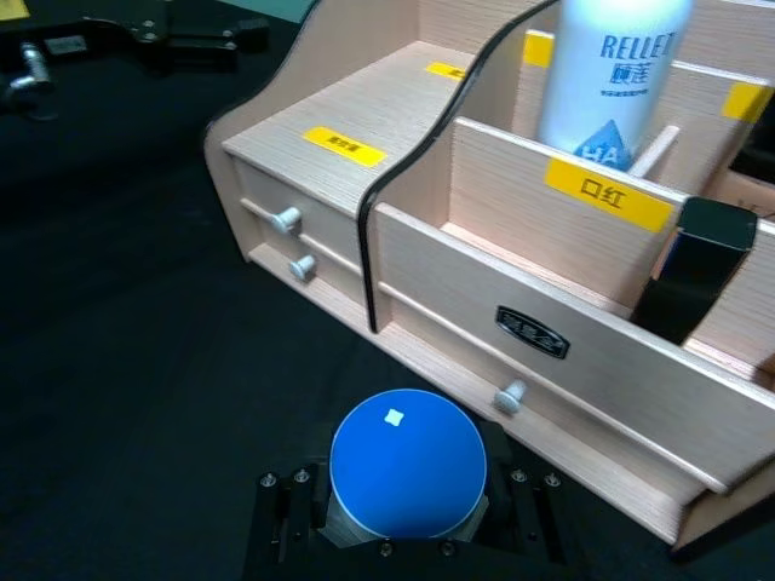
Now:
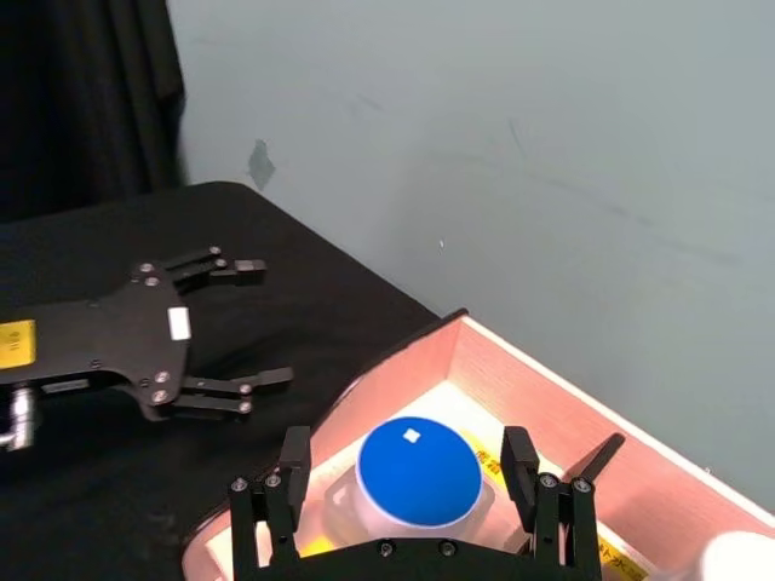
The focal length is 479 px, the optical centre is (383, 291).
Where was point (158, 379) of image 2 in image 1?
[145, 24]
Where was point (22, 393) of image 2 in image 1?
[29, 47]
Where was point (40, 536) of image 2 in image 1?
[94, 235]
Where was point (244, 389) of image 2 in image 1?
[226, 33]
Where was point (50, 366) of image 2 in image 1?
[43, 19]
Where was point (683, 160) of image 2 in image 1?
out of view
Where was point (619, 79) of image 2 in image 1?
out of view
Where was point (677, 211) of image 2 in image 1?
out of view
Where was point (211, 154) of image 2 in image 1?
out of view
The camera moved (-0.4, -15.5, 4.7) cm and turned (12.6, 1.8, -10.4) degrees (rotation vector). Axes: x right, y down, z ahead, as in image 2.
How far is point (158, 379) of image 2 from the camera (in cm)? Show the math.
In image 1: (145, 24)
Lens distortion: small
Without the rotation = (145, 24) rotated by (-12.6, -1.8, 10.4) degrees = (189, 111)
Parallax in y = 111 − 379 = -268 px
Pixels from centre = 111 − 291 = -180 px
Depth = (focal length × move down − pixels from centre × move ahead) ÷ parallax = (479 × (-15.5) − (-180) × 4.7) ÷ (-268) = (-7424.5 − (-846)) ÷ (-268) = -6578.5 ÷ (-268) = 24.5 cm
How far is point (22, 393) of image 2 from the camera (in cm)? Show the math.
In image 1: (29, 47)
Lens distortion: small
Without the rotation = (29, 47) rotated by (-12.6, -1.8, 10.4) degrees = (78, 109)
Parallax in y = 109 − 393 = -284 px
Pixels from centre = 109 − 291 = -182 px
Depth = (focal length × move down − pixels from centre × move ahead) ÷ parallax = (479 × (-15.5) − (-182) × 4.7) ÷ (-284) = (-7424.5 − (-855.4)) ÷ (-284) = -6569.1 ÷ (-284) = 23.1 cm
